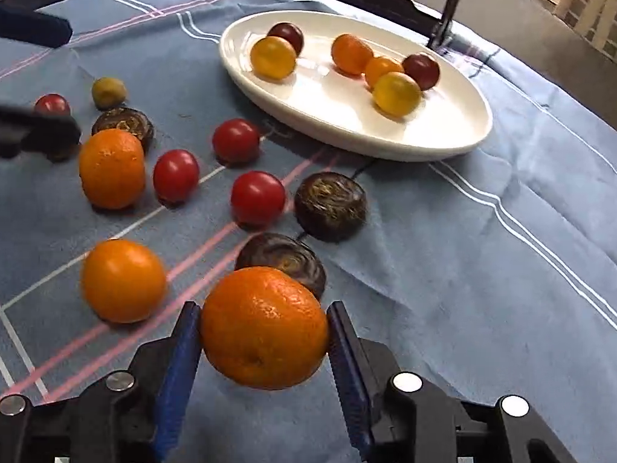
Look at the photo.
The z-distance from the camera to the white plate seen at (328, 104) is 29.8 centimeters.
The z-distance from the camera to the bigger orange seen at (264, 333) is 10.5 centimeters.
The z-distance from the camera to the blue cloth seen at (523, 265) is 21.5 centimeters.
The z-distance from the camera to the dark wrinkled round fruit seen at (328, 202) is 20.4 centimeters.
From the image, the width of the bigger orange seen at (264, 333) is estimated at 4.2 centimeters.
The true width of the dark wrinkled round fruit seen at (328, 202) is 4.1 centimeters.
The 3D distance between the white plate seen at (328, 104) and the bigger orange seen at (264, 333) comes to 23.7 centimeters.
